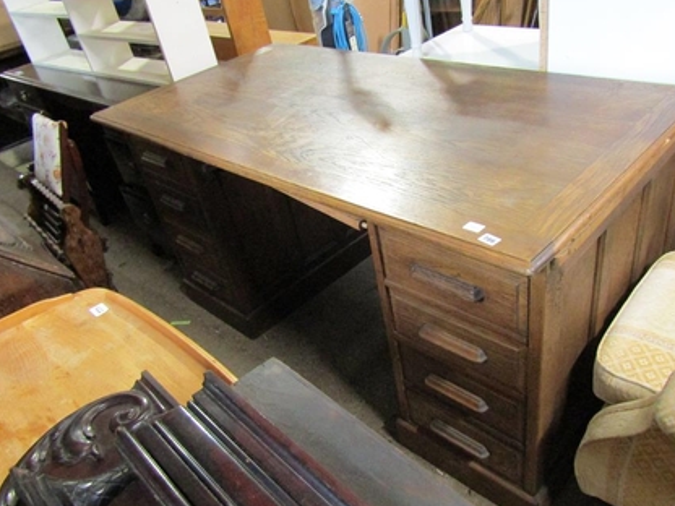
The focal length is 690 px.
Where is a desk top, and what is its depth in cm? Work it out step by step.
Pixel: (424, 143)
Edge pixels: (98, 114), (667, 153)
Apparent size = √((667 - 98)² + (153 - 114)²) = 570 px
True size ≈ 142.5 cm
Distance = focal length · true size / apparent size = 690 · 142.5 / 570 = 172.5 cm
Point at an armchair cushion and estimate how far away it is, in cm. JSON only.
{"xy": [667, 325], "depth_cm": 165.3}
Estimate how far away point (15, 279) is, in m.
1.69
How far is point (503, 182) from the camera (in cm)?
150.9
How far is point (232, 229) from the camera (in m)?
2.32
